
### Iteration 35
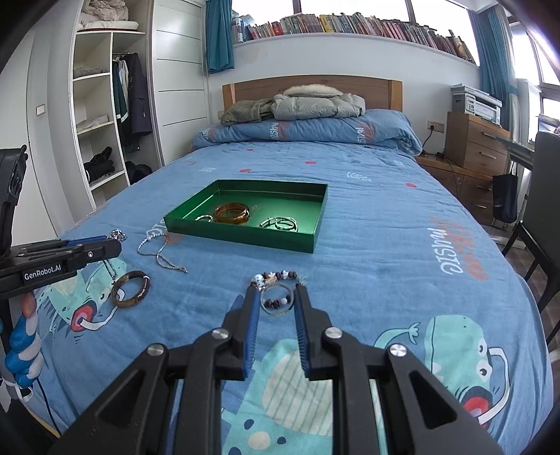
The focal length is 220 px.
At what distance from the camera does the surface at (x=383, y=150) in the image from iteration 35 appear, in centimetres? About 106.0 centimeters

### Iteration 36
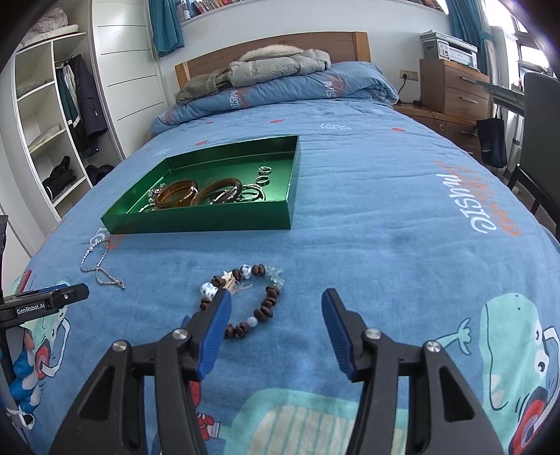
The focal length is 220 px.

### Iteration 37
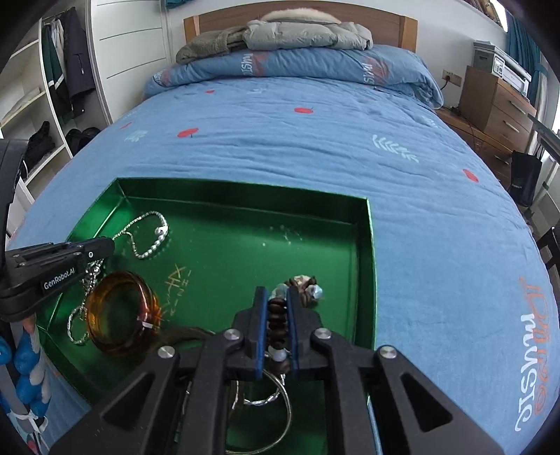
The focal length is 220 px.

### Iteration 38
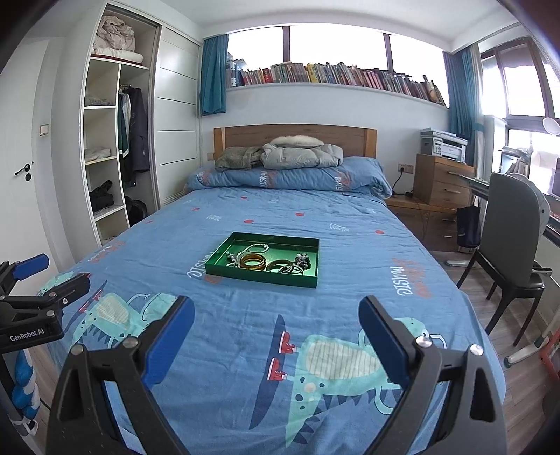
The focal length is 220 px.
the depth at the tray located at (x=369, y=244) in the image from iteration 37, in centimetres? About 14.7 centimeters
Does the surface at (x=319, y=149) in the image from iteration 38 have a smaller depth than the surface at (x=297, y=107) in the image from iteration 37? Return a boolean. False
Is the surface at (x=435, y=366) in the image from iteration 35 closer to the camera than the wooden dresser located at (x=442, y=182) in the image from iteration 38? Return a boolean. True
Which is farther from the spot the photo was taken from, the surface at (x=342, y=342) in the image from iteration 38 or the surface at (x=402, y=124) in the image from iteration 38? The surface at (x=402, y=124) in the image from iteration 38
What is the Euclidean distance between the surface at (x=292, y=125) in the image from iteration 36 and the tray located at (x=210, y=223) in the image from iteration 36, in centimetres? About 48.5 centimeters
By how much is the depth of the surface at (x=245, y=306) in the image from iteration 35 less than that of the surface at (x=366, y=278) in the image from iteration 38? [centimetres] 45.0 centimeters
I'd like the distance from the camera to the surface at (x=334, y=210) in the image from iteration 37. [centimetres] About 18.8 centimeters
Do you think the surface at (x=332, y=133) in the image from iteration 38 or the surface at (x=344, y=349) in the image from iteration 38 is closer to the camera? The surface at (x=344, y=349) in the image from iteration 38
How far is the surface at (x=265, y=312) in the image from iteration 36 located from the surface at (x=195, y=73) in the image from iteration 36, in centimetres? About 197.2 centimeters
